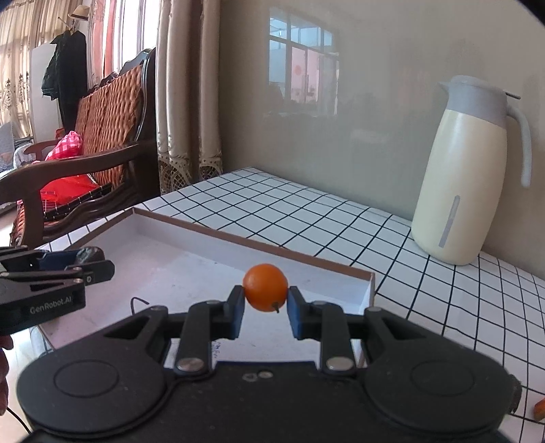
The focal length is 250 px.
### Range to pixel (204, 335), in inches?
Estimated at 2.8in.

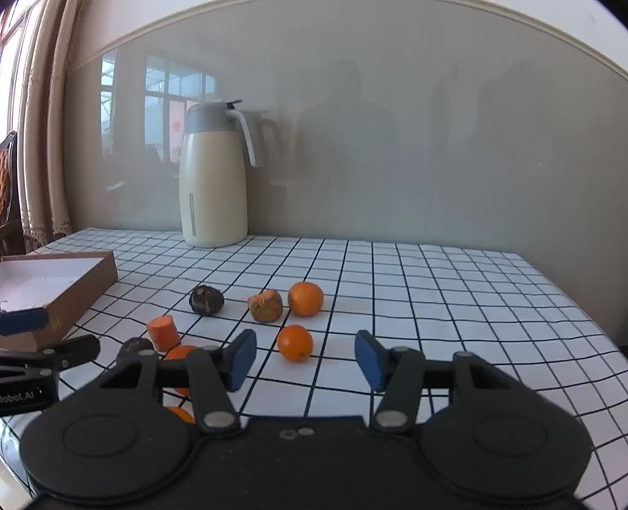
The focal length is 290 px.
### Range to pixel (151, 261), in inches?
Estimated at 18.3in.

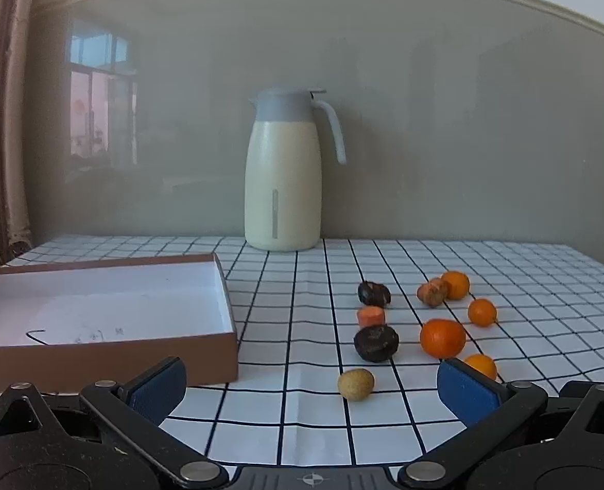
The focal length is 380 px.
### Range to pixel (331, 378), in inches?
Estimated at 12.0in.

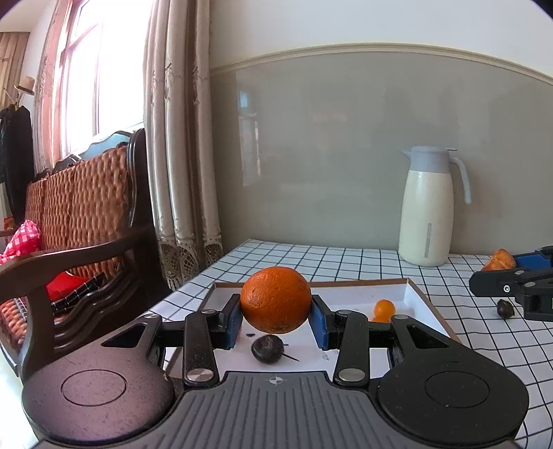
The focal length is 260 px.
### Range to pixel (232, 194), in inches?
Estimated at 30.7in.

